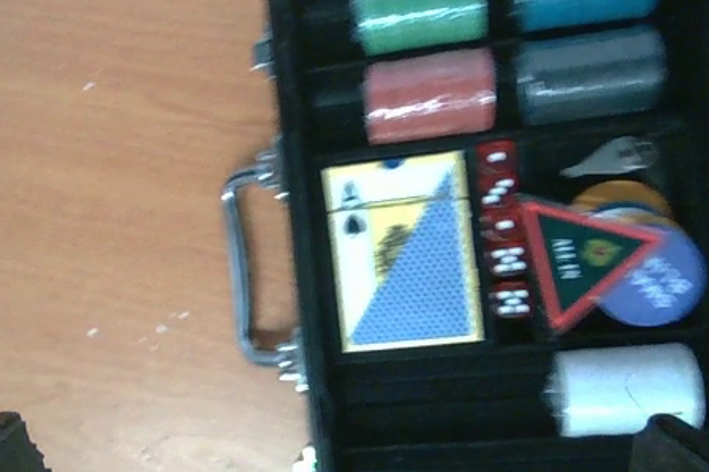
1. Toward which side of the image, left or right, must the triangular marker at (578, 262) move to be horizontally centred?
[1] right
[2] left
[2]
2. Find the card deck at (402, 252) in the image. Is the triangular marker at (578, 262) to the right or left of it?
[1] right
[2] left
[1]
3. Which direction, right or left, gets the purple disc at (671, 289) over to the card deck at (402, 252)?
[1] left
[2] right
[1]
